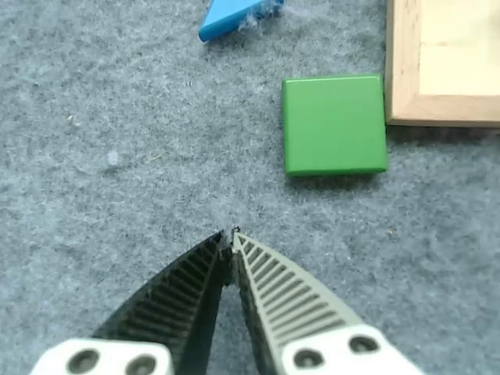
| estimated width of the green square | 0.035 metres. |
